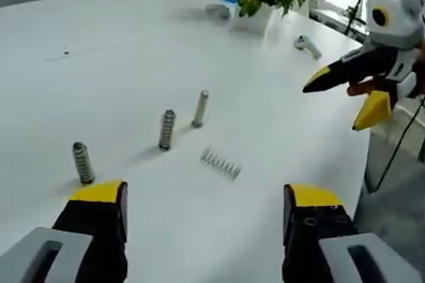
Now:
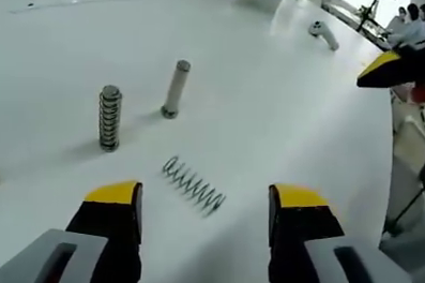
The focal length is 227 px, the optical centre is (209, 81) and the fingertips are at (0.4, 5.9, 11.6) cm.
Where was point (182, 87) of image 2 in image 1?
[204, 107]
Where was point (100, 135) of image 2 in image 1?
[159, 141]
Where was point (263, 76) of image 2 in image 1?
[259, 91]
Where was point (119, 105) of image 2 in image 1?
[174, 121]
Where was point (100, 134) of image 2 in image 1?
[159, 140]
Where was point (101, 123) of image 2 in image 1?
[162, 133]
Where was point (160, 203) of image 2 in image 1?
[202, 176]
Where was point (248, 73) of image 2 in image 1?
[248, 90]
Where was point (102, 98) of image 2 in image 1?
[164, 117]
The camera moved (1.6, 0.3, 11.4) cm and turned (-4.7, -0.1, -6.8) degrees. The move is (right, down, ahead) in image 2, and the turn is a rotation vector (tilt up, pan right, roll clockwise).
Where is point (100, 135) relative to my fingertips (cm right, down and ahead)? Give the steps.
In image 1: (159, 141)
Lens distortion: too large to triangulate
Depth by eye ≈ 15.5 cm
Right of the camera ≈ -8.3 cm
Down from the camera ≈ 4.1 cm
Offset = (right, down, depth) - fingertips = (-8.3, 4.1, 15.5) - (0.4, 5.9, 11.6) = (-8.7, -1.8, 3.9) cm
Is that point where the fingertips would close? no
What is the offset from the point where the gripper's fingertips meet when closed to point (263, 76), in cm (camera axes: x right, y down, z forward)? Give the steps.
In image 1: (259, 91)
Lens distortion: small
Corrected for the turn = (259, 91) rotated by (4.7, 0.1, 6.8) degrees = (259, 78)
Disparity in x = 259 - 263 = -4 px, too small to triangulate
Depth by eye ≈ 33.9 cm
Right of the camera ≈ 8.3 cm
Down from the camera ≈ -0.8 cm
Offset = (right, down, depth) - fingertips = (8.3, -0.8, 33.9) - (0.4, 5.9, 11.6) = (7.9, -6.7, 22.3) cm
Is that point where the fingertips would close? no
